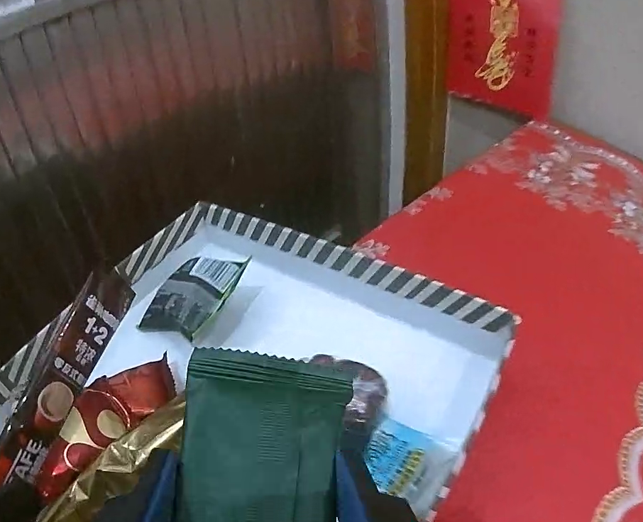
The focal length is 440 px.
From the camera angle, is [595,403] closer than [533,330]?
Yes

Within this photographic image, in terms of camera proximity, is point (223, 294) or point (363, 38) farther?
point (363, 38)

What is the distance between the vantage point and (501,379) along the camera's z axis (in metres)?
0.230

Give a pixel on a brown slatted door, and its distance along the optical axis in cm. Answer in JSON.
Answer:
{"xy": [28, 143], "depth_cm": 29.7}

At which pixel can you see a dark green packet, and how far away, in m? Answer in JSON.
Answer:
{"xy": [262, 484], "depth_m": 0.102}

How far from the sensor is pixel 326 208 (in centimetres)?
65.9

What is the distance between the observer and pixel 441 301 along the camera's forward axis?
0.767 ft

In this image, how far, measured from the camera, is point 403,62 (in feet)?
1.973

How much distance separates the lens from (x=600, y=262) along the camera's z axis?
31.3 centimetres

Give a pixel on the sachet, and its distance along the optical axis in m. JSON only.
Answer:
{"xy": [71, 377], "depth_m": 0.138}

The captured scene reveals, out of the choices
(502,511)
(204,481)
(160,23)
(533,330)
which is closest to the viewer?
(204,481)

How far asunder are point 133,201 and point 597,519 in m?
0.449

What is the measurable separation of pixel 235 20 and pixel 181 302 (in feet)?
1.074

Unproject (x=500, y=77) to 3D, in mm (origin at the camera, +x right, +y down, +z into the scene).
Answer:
(275, -285, 582)

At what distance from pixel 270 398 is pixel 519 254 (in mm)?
262

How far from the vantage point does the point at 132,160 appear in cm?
38.5

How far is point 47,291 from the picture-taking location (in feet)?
1.177

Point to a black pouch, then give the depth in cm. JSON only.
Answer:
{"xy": [195, 299], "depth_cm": 23.9}

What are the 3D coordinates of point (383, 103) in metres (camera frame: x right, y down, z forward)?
(0.102, -0.249, 0.655)

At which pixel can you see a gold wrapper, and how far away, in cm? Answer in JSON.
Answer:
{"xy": [106, 469], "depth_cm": 14.5}

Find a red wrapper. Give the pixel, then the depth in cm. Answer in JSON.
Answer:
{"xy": [92, 427], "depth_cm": 16.2}

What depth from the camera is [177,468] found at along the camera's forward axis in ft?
0.338

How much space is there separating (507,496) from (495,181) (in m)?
0.305
